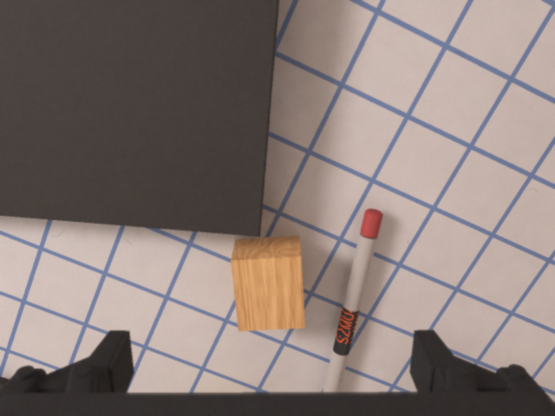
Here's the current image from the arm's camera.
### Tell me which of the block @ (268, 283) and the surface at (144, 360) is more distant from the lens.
The surface at (144, 360).

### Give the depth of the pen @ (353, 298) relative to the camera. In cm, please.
24.5 cm.

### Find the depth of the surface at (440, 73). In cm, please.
21.7 cm.

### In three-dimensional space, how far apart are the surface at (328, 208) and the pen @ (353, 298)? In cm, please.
4.6 cm.

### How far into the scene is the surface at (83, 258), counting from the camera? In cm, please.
24.8 cm.

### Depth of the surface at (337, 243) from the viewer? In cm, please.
24.4 cm.

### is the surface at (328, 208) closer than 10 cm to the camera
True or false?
False.

